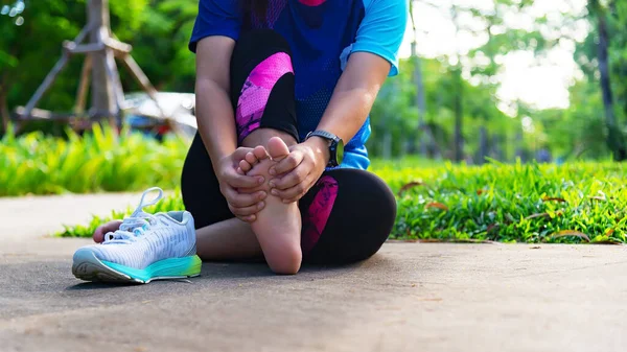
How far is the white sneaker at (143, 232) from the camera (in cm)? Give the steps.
Edges: (72, 261), (202, 261)
Actual span parallel to the image plane ≈ 34.3 cm
Span in the image = 202 - 72 = 130 px
Focal length ≈ 720 px
Depth = focal length * actual span / span in the image = 720 * 34.3 / 130 = 190.0 cm
